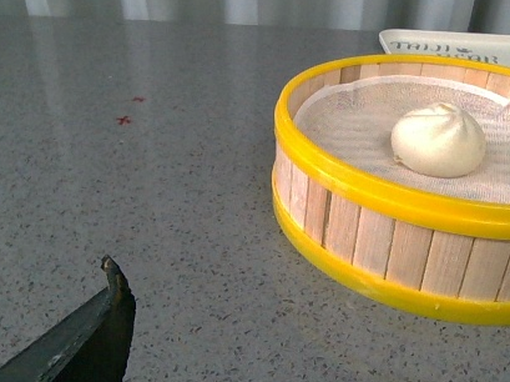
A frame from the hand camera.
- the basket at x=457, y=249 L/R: right
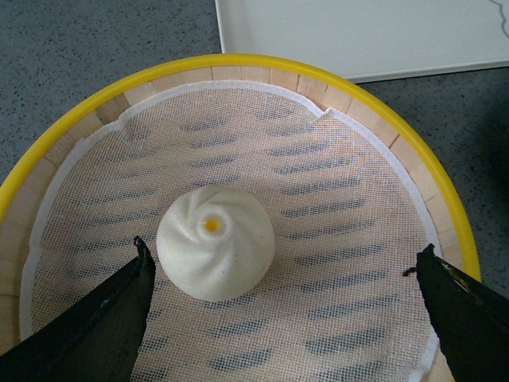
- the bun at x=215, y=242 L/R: left
